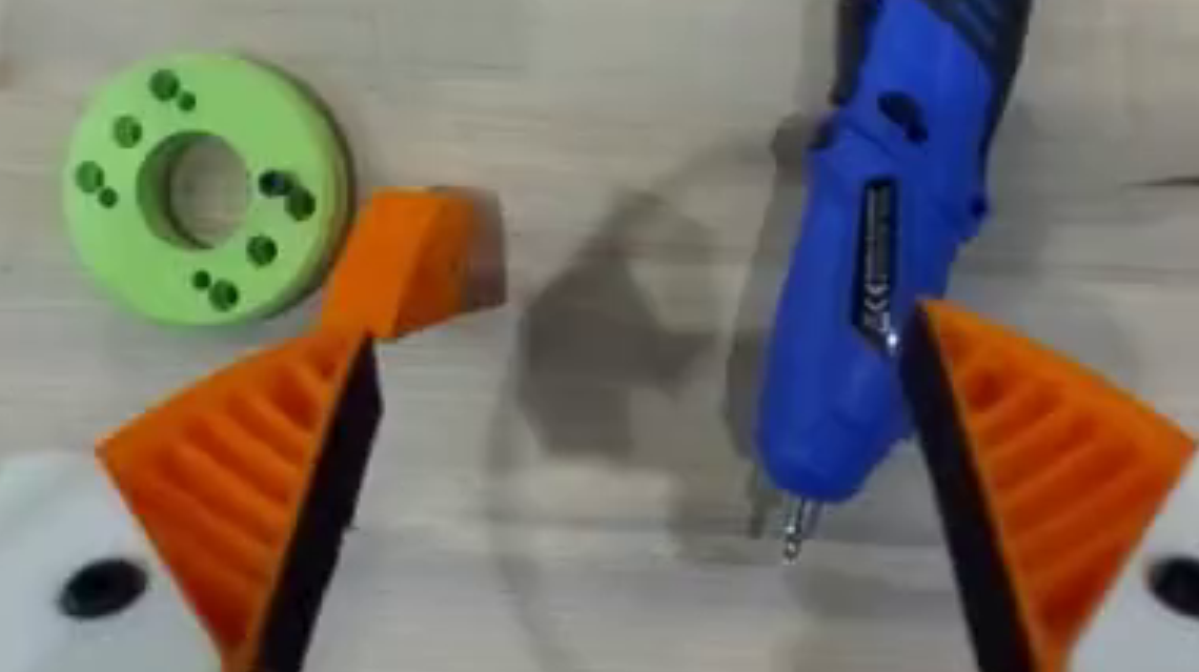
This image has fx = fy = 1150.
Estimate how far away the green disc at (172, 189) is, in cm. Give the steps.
Physical size ≈ 9.1 cm
Edges: (64, 189), (348, 189)
Size in the image = 348 − 64 = 284 px
Depth = focal length × physical size / size in the image = 1150 × 9.1 / 284 = 36.8 cm
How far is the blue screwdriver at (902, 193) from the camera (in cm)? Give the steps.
Physical size ≈ 5.3 cm
Edges: (807, 173), (986, 211)
Size in the image = √((986 − 807)² + (211 − 173)²) = 183 px
Depth = focal length × physical size / size in the image = 1150 × 5.3 / 183 = 33.3 cm
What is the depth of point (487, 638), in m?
0.39
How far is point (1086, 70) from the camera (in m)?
0.36
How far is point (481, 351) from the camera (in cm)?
38.1
